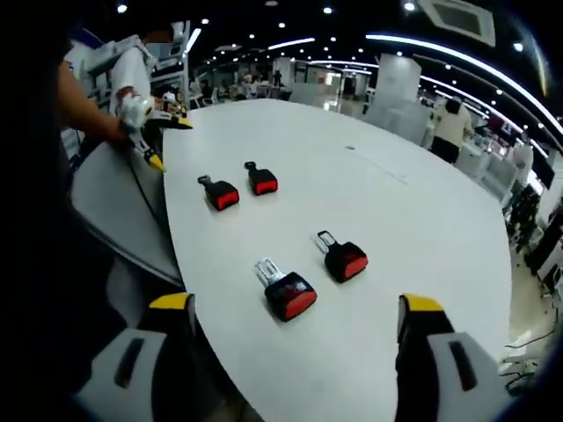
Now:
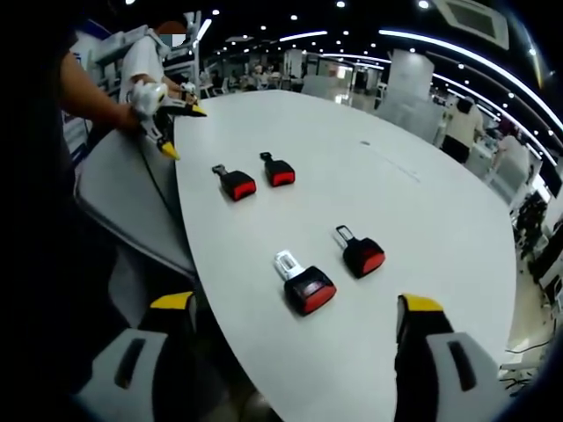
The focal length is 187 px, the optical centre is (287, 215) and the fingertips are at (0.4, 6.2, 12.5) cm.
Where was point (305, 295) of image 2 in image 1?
[285, 301]
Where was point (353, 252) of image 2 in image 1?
[334, 257]
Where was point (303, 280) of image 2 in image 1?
[282, 286]
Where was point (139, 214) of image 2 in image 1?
[126, 226]
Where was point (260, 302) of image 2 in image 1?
[244, 309]
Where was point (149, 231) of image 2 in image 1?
[139, 242]
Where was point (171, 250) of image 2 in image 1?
[159, 259]
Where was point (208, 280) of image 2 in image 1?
[193, 289]
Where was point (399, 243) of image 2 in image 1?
[385, 246]
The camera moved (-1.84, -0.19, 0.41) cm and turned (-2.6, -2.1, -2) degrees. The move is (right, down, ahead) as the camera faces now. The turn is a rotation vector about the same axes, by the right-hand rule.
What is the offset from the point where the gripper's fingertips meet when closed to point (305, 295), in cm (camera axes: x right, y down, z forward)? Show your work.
Same point in image 1: (285, 301)
Lens distortion: too large to triangulate
Depth by eye ≈ 19.4 cm
Right of the camera ≈ 2.0 cm
Down from the camera ≈ 9.0 cm
Offset = (right, down, depth) − fingertips = (2.0, 9.0, 19.4) − (0.4, 6.2, 12.5) = (1.6, 2.8, 6.9) cm
Between the fingers? no
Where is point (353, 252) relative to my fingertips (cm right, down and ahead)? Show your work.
Same point in image 1: (334, 257)
Lens distortion: too large to triangulate
Depth by eye ≈ 24.0 cm
Right of the camera ≈ 9.0 cm
Down from the camera ≈ 5.1 cm
Offset = (right, down, depth) − fingertips = (9.0, 5.1, 24.0) − (0.4, 6.2, 12.5) = (8.6, -1.1, 11.5) cm
Between the fingers? no
